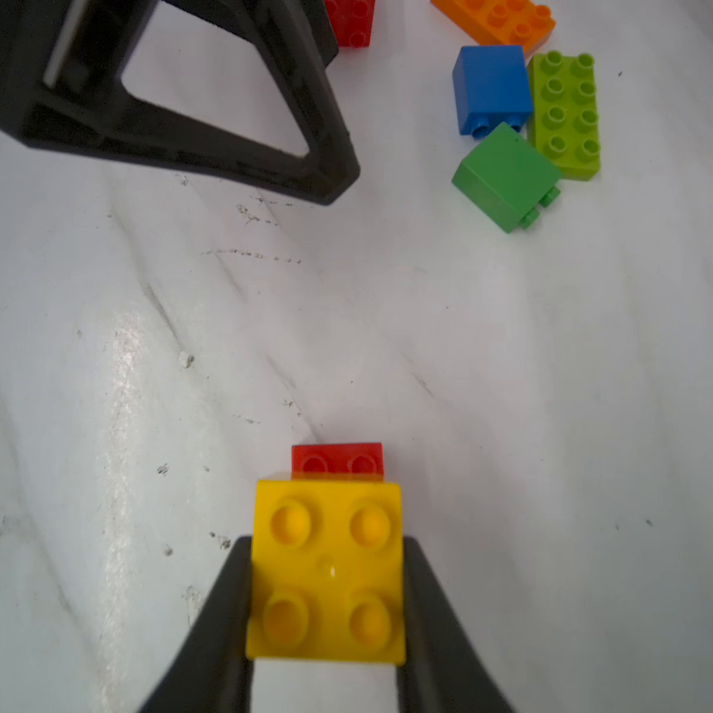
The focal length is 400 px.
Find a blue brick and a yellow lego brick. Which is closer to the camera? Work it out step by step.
Blue brick: at (488, 75), depth ≈ 19.9 cm
Yellow lego brick: at (326, 610), depth ≈ 7.7 cm
Comparison: 7.7 < 19.9
Closer to the camera: yellow lego brick
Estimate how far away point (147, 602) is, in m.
0.160
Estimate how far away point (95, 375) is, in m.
0.181
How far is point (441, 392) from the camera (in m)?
0.180
